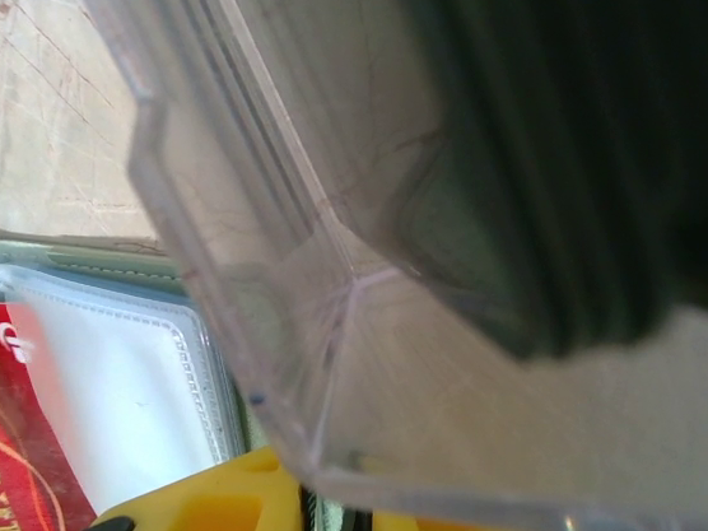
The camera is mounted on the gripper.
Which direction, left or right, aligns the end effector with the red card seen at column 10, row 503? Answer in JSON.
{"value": "left"}
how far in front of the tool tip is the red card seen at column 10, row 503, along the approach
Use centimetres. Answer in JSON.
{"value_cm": 2.2}
